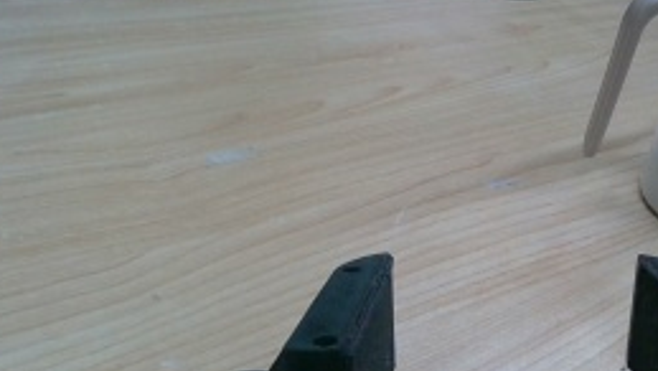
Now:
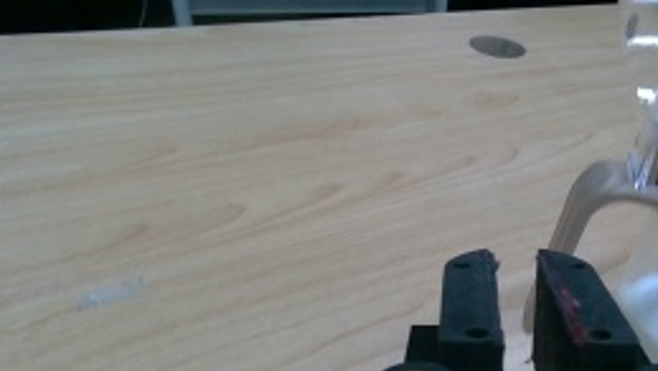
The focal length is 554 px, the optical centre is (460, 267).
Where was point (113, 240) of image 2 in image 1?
[219, 124]
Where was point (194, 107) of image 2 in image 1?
[259, 38]
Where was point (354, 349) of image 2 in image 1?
[441, 188]
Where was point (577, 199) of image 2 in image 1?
[631, 18]
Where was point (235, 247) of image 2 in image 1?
[323, 127]
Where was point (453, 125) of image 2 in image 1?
[487, 46]
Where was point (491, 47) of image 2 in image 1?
out of view
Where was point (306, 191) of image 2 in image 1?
[372, 91]
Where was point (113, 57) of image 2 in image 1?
[177, 5]
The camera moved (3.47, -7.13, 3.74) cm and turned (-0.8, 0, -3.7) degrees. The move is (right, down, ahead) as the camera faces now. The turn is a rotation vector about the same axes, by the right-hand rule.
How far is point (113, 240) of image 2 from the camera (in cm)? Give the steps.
In image 1: (219, 124)
Lens distortion: small
Corrected for the turn = (219, 124) rotated by (0.8, 0, 3.7) degrees = (228, 100)
Parallax in y = 100 - 240 = -140 px
Pixels from centre = 100 - 267 = -167 px
Depth = (focal length * move down - pixels from centre * move ahead) / parallax = (554 * (-7.13) - (-167) * 3.74) / (-140) = (-3950.02 - (-624.58)) / (-140) = -3325.44 / (-140) = 23.8 cm
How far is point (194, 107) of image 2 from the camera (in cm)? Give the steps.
In image 1: (259, 38)
Lens distortion: small
Corrected for the turn = (259, 38) rotated by (0.8, 0, 3.7) degrees = (273, 16)
Parallax in y = 16 - 107 = -91 px
Pixels from centre = 16 - 267 = -251 px
Depth = (focal length * move down - pixels from centre * move ahead) / parallax = (554 * (-7.13) - (-251) * 3.74) / (-91) = (-3950.02 - (-938.74)) / (-91) = -3011.28 / (-91) = 33.1 cm
